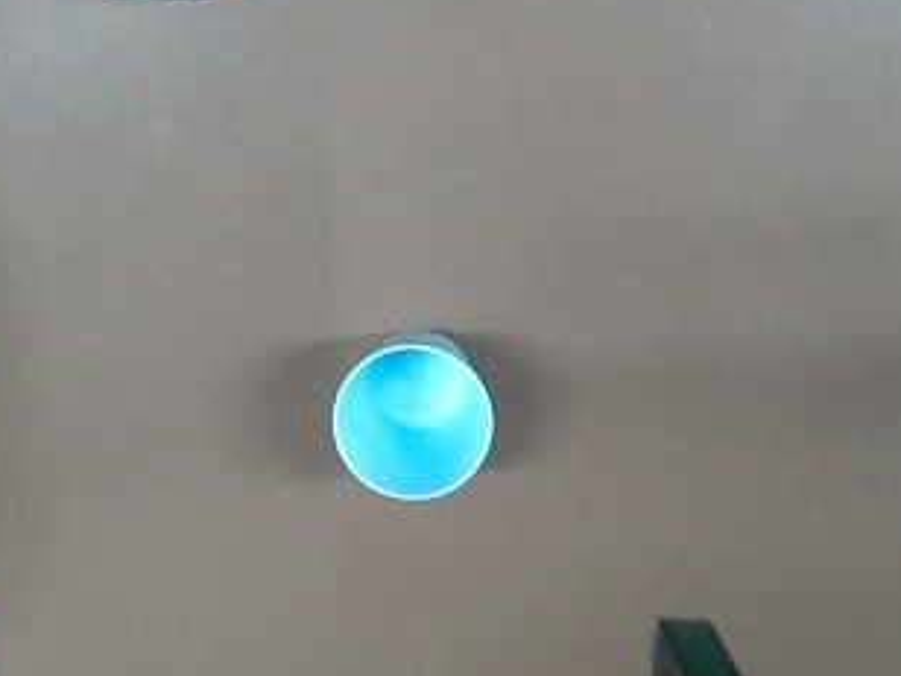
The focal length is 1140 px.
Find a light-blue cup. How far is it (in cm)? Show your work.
Pixel: (413, 414)
Edge pixels: (364, 358), (463, 481)
Size in the image = sqrt((463 - 364)^2 + (481 - 358)^2) = 158 px
Real size ≈ 8.4 cm
Distance = focal length * real size / size in the image = 1140 * 8.4 / 158 = 60.6 cm
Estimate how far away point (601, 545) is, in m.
0.64
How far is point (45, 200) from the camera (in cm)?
61.7
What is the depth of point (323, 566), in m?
0.64
